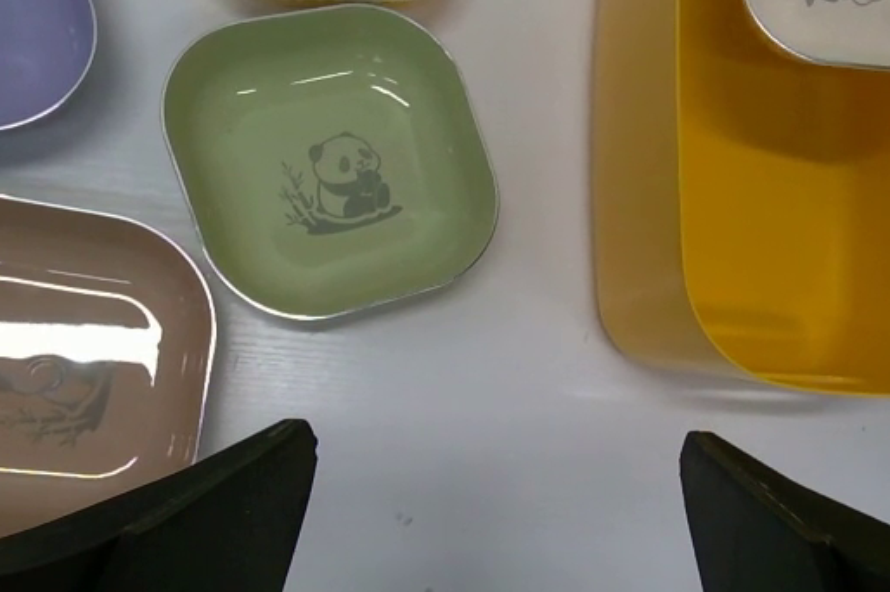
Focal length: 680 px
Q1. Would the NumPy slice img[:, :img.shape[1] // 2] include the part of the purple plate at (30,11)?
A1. yes

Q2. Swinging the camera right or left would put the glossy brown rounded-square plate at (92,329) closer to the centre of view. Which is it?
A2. left

